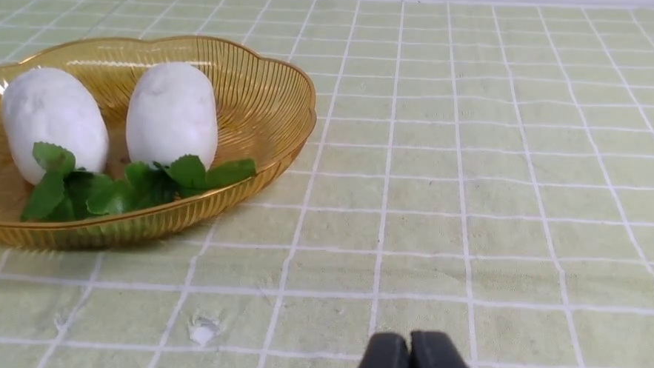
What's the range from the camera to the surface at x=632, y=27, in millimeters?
It's about 652 millimeters away.
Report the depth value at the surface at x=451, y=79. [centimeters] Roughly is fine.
Close to 56 centimeters.
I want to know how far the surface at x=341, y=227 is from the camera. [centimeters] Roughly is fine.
Its depth is about 39 centimeters.
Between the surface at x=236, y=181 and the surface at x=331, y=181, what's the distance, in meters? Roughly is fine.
I'd say 0.08 meters.
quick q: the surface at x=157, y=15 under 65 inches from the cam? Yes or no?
Yes
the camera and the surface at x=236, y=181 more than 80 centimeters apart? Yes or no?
No
